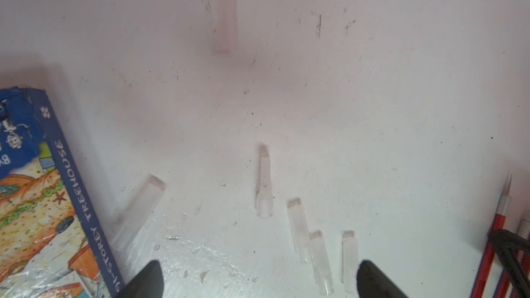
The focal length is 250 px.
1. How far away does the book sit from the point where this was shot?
Approx. 12.3 centimetres.
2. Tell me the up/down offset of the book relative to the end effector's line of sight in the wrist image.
Down: 2.6 centimetres.
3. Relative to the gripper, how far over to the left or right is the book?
Left: 12.3 centimetres.
